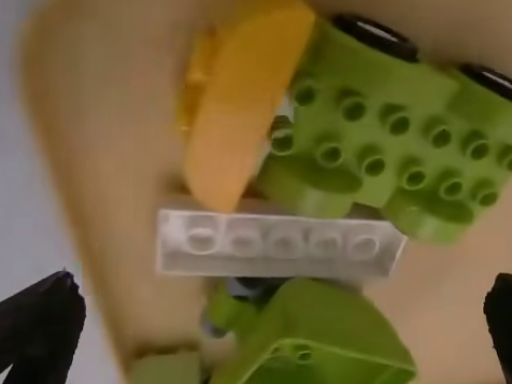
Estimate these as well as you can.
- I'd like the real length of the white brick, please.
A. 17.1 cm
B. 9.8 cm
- B
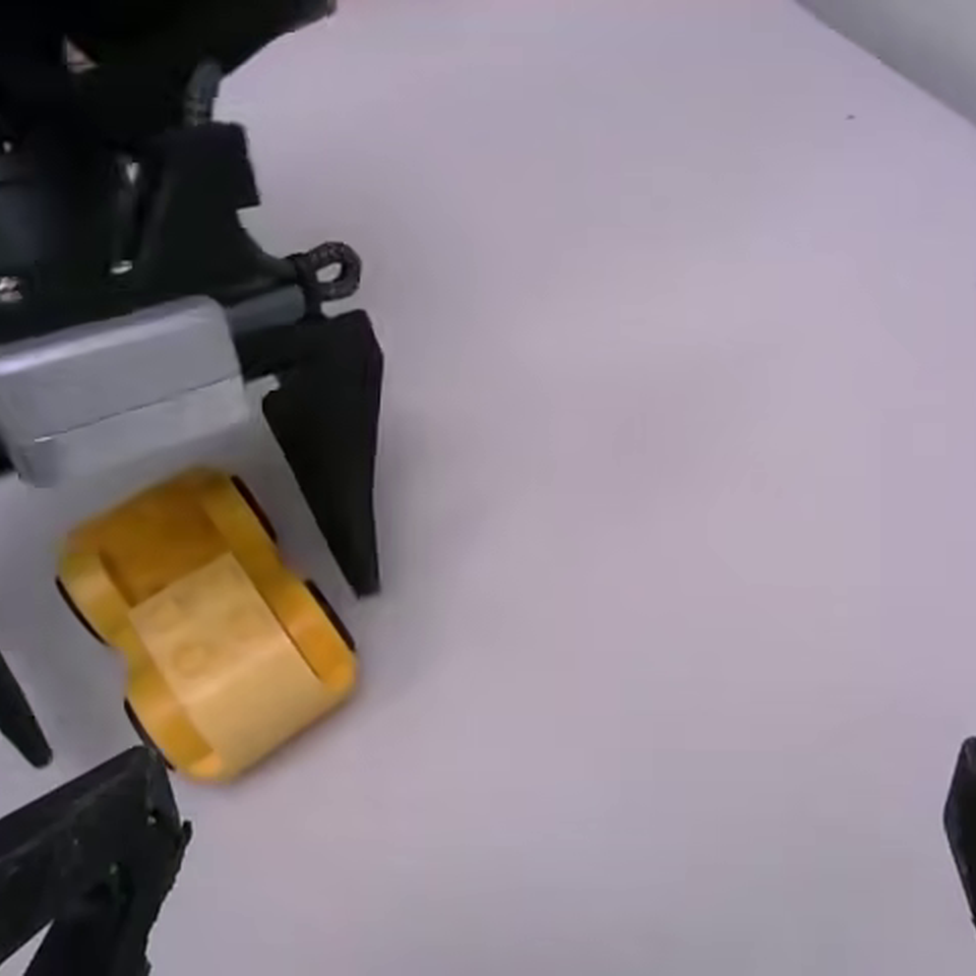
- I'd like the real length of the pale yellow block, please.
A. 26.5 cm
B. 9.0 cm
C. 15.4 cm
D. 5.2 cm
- D
